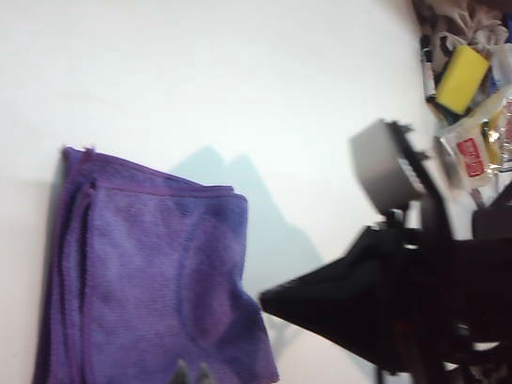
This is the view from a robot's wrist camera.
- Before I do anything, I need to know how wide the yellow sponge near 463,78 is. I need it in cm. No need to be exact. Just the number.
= 7
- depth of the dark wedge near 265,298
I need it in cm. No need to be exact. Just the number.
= 27
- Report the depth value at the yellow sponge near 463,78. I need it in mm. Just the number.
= 780
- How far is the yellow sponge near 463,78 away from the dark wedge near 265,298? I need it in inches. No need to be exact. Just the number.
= 28
